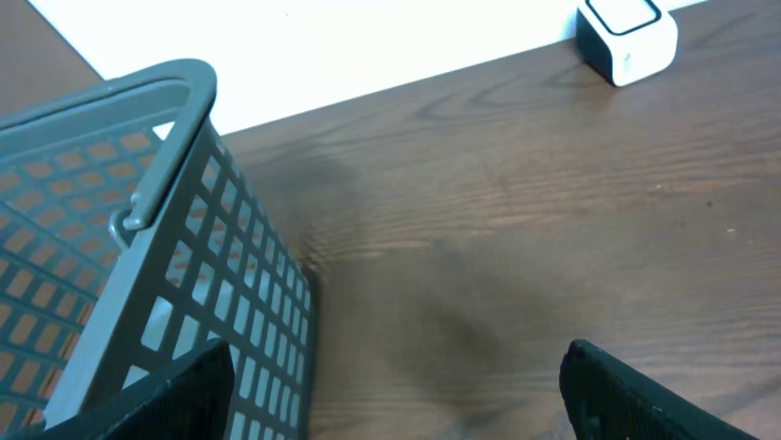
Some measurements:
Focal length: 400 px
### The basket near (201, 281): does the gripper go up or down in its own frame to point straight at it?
Down.

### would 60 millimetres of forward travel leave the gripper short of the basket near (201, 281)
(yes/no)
Yes.

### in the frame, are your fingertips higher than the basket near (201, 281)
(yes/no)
No.

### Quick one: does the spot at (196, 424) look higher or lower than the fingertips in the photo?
Lower.

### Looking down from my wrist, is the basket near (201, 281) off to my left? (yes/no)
Yes.

